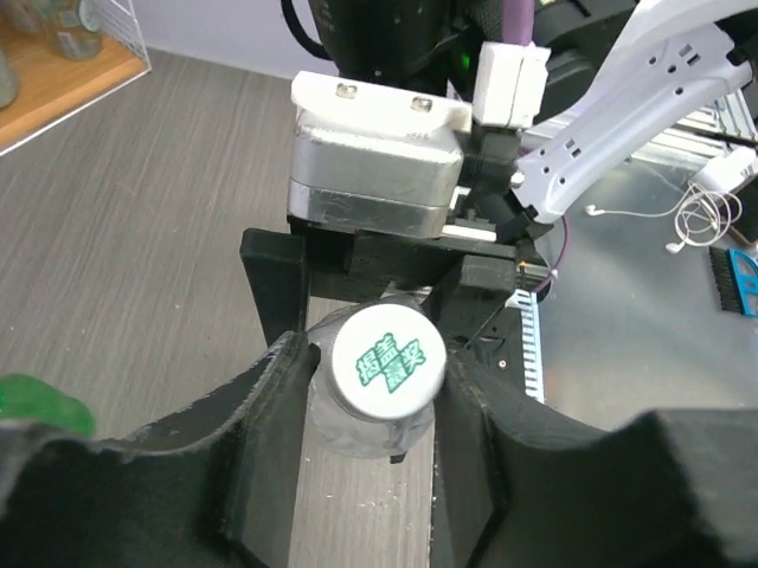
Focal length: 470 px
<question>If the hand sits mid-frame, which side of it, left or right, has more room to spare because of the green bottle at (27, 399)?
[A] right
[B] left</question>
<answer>A</answer>
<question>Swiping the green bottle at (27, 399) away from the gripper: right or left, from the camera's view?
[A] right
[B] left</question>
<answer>B</answer>
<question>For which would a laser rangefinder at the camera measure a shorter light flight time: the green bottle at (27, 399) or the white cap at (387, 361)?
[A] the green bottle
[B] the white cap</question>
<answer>B</answer>
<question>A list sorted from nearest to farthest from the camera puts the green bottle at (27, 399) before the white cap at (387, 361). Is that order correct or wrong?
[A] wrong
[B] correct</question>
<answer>A</answer>
